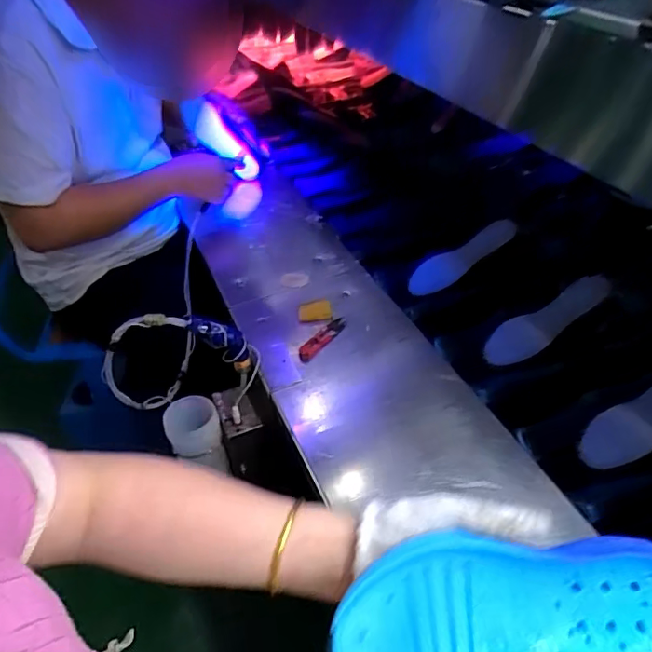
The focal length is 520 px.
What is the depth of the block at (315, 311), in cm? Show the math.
Endpoints: (297, 313), (332, 309)
True size ≈ 5.3 cm
Size in the image = √((332 − 297)² + (313 − 309)²) = 35 px
Depth = focal length × true size ÷ size in the image = 520 × 5.3 ÷ 35 = 78.7 cm
